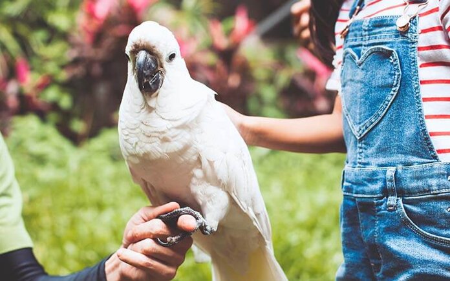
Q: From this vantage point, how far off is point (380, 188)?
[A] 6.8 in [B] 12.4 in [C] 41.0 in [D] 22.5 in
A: [C]
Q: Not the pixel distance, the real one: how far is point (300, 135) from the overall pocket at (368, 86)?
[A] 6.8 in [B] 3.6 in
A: [A]
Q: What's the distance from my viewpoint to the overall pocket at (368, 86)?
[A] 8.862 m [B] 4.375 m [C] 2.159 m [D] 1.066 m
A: [D]
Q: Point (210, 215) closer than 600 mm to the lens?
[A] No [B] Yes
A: [A]
